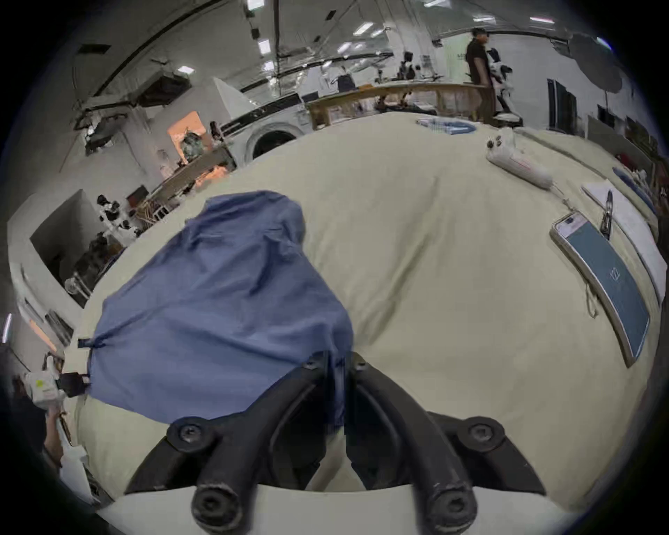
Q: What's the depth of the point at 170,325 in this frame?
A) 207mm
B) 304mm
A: A) 207mm
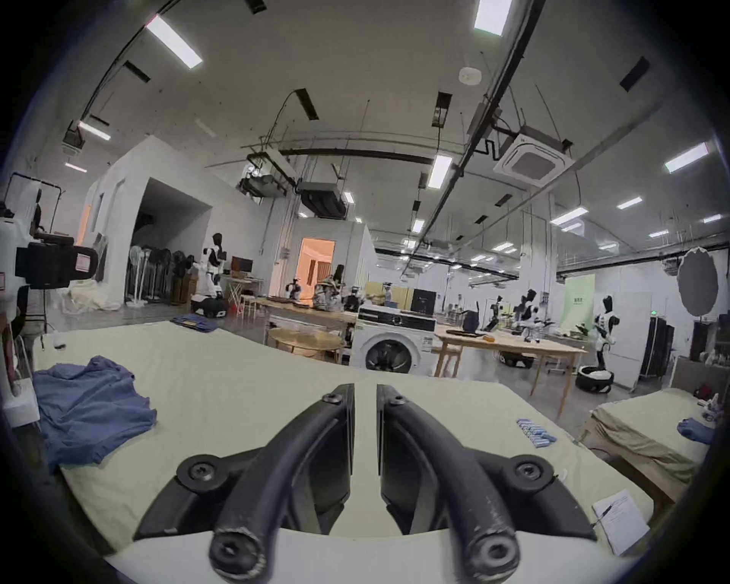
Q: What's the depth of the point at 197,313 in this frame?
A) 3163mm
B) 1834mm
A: A) 3163mm
